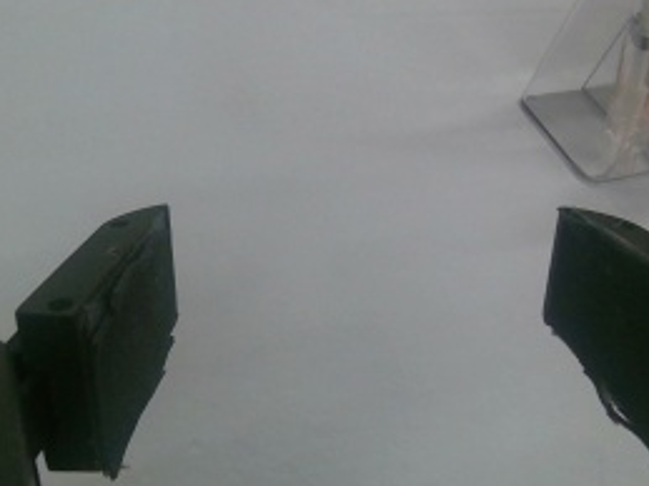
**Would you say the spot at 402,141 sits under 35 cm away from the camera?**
yes

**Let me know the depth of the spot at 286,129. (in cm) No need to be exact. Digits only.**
23

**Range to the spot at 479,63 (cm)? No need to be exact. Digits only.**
28

